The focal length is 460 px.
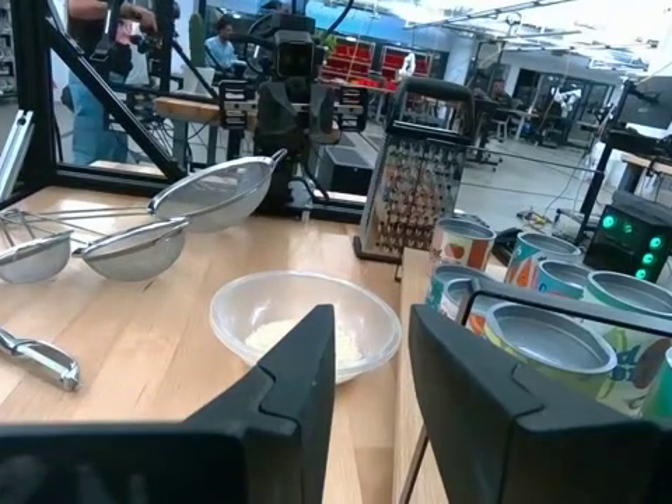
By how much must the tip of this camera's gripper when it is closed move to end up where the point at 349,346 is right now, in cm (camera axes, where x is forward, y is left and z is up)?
(29.6, -0.1, -6.5)

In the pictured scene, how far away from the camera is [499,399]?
63 millimetres

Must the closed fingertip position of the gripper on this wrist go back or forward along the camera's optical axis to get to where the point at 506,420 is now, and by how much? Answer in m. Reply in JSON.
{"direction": "back", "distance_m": 0.048}

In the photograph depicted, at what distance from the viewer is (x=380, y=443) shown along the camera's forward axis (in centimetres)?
32.0

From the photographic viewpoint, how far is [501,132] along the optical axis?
4570 mm

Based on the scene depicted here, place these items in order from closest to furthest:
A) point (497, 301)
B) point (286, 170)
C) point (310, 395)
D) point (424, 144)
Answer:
1. point (310, 395)
2. point (497, 301)
3. point (424, 144)
4. point (286, 170)

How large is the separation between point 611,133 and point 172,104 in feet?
11.561

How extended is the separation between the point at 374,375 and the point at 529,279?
8.01 inches

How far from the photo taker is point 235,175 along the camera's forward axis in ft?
2.248

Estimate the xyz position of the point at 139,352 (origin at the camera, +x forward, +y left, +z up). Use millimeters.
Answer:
(366, 159, -81)

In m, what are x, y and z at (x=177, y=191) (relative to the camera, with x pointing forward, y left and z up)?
(0.665, 0.232, 0.089)

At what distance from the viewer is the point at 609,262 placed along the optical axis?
146.92 inches

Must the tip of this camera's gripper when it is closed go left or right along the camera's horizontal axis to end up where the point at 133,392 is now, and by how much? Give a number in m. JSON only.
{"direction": "left", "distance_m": 0.155}

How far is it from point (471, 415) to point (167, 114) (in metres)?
2.007

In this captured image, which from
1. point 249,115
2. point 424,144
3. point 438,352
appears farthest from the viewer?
point 424,144

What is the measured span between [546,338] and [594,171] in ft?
14.722

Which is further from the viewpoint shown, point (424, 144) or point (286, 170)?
point (286, 170)

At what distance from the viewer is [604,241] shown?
3791 mm

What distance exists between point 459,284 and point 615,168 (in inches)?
176.43

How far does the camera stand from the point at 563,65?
4357 millimetres

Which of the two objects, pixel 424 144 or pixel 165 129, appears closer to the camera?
pixel 424 144

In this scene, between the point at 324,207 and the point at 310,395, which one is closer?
the point at 310,395

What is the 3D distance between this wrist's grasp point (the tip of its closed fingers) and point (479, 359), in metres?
0.035

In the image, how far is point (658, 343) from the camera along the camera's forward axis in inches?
11.49

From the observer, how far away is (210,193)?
68.6 cm

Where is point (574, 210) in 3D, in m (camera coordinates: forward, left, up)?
(4.459, -2.353, 0.408)

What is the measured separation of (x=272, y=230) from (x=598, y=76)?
4.853 m
